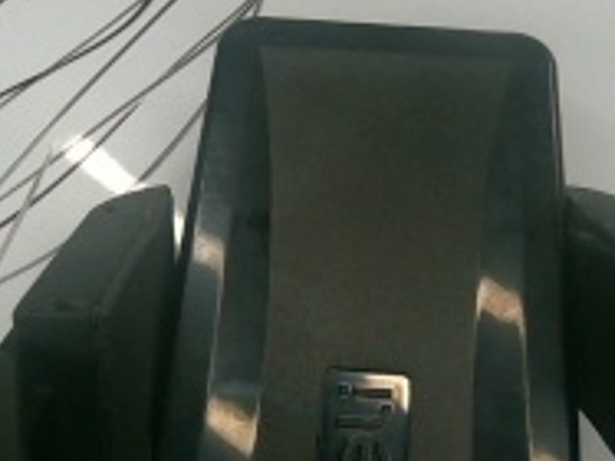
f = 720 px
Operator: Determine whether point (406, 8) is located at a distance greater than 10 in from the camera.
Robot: no
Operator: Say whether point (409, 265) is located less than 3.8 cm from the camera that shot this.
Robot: no
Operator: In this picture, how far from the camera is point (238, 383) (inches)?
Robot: about 3.1 in
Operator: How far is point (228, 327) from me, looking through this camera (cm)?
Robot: about 8.1 cm
